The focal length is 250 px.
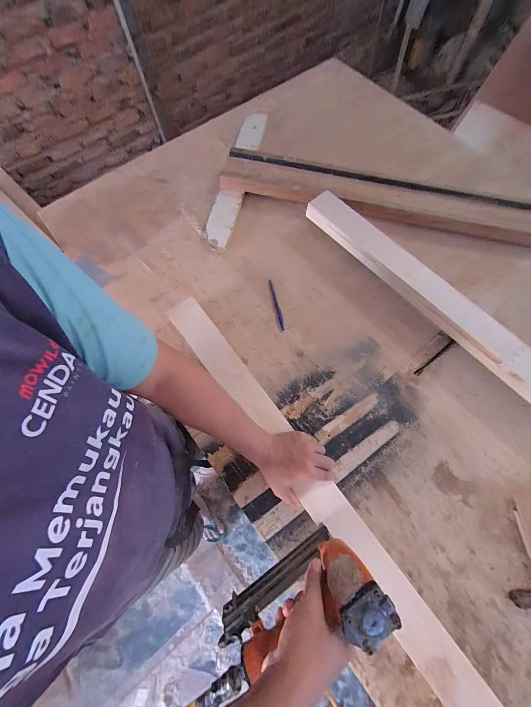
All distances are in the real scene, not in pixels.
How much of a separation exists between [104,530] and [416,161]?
49.43 inches

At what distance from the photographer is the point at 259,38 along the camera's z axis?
4.847 ft

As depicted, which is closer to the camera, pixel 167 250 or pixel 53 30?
pixel 167 250

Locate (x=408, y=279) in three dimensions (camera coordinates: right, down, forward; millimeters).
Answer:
(329, -170, 581)

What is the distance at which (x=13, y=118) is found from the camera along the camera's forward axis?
110.8 cm

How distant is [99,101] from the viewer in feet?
4.134

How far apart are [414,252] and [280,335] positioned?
43.6 cm

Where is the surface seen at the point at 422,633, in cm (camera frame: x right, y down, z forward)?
(25.8, 46.2, 41.6)

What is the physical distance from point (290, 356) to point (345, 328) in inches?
6.25

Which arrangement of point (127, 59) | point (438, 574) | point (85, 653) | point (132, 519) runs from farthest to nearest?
point (127, 59) → point (85, 653) → point (438, 574) → point (132, 519)

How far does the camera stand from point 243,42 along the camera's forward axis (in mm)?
1526

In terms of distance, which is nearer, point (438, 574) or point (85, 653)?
point (438, 574)

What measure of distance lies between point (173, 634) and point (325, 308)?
4.808ft

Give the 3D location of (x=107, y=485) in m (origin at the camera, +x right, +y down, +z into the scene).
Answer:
(-0.154, 0.129, 0.247)

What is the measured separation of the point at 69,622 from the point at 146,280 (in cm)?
65.9

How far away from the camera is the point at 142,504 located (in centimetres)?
29.7

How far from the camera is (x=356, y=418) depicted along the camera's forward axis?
566 mm

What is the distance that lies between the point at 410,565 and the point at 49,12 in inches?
84.25

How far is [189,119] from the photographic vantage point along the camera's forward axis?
1.718 metres

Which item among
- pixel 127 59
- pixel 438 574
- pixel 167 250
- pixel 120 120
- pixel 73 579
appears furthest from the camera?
pixel 120 120

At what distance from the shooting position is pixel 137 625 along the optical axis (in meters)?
1.106

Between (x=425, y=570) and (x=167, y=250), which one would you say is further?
(x=167, y=250)

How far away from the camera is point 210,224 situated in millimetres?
735
